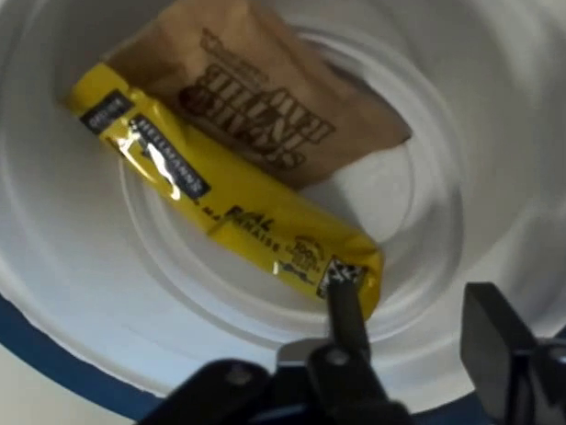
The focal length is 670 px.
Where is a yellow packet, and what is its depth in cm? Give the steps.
Location: (244, 202)
Endpoints: (70, 95), (379, 295)
Span in pixels = √((379 − 70)² + (295 − 95)²) = 368 px
Physical span ≈ 9.5 cm
Distance from the camera = focal length × physical span ÷ span in pixels = 670 × 9.5 ÷ 368 = 17.3 cm
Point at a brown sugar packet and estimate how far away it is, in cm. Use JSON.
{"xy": [263, 83], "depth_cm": 15.6}
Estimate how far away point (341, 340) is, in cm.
13.2
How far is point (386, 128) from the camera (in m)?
0.162
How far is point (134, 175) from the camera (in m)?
0.190
